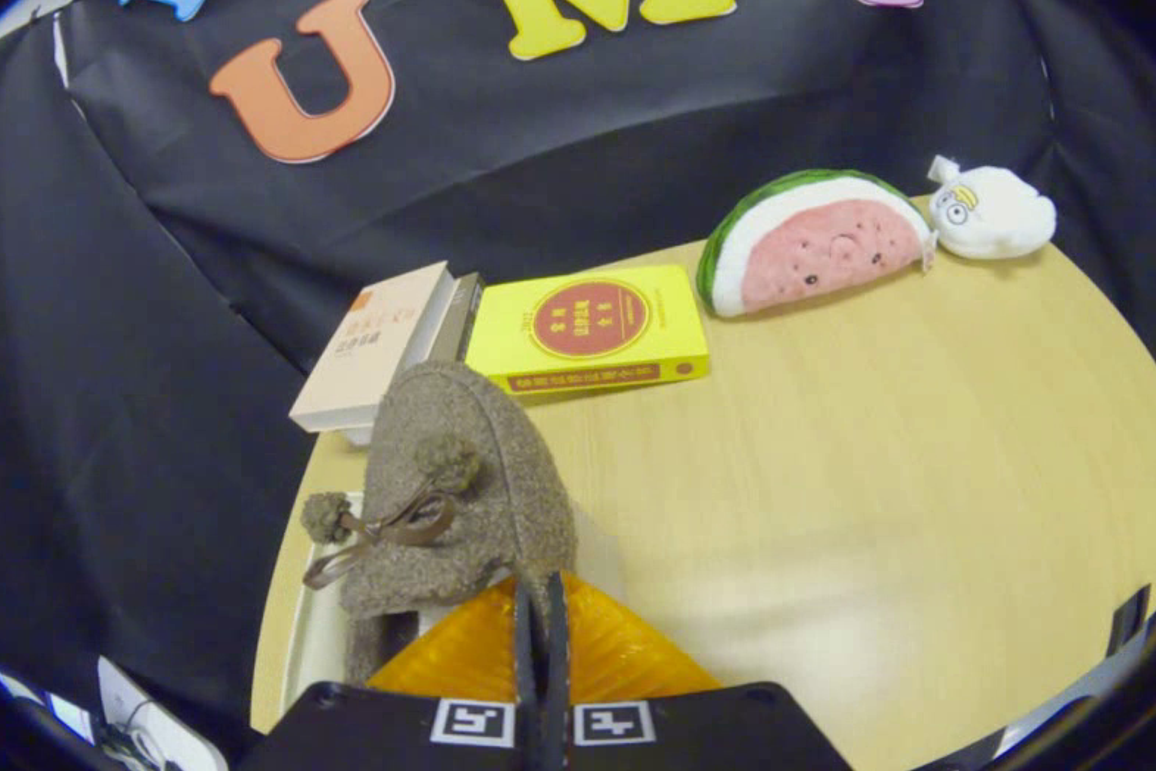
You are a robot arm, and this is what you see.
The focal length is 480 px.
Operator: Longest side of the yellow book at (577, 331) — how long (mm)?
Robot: 271 millimeters.
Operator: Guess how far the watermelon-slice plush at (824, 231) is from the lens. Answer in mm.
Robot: 441 millimeters.
